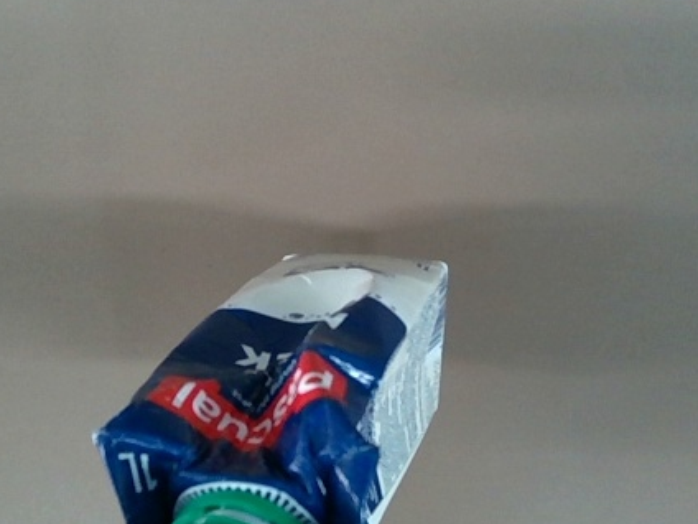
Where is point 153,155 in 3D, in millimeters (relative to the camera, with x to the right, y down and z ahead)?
(-101, -55, 325)

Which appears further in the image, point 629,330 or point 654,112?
point 629,330

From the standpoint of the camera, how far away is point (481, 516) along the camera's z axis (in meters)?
0.444

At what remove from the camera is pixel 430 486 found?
0.431 meters

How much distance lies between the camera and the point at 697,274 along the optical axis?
1.184 ft

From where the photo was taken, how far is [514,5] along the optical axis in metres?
0.298

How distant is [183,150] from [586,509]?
0.357 metres

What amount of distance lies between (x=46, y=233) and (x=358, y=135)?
0.588 feet

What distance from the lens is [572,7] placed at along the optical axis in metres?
0.300

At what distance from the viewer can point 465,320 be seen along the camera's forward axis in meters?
0.372

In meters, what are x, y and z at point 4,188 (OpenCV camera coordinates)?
(-0.186, -0.040, 0.331)

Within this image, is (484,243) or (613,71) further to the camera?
(484,243)

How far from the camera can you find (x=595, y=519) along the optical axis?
446mm

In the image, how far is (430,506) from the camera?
0.439 metres

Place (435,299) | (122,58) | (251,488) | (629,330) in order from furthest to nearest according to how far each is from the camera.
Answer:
(629,330), (122,58), (435,299), (251,488)

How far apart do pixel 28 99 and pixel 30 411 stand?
0.675 ft

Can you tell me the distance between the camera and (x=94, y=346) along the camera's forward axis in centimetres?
37.7

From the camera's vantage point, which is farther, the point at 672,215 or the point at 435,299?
the point at 672,215

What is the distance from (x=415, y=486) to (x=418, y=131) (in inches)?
9.59

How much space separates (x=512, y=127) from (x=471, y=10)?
0.059 meters

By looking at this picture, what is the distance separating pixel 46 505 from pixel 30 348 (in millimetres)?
140

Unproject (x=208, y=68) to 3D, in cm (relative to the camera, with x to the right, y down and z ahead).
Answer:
(-6.8, -9.3, 30.7)

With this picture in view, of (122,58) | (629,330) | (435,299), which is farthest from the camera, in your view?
(629,330)
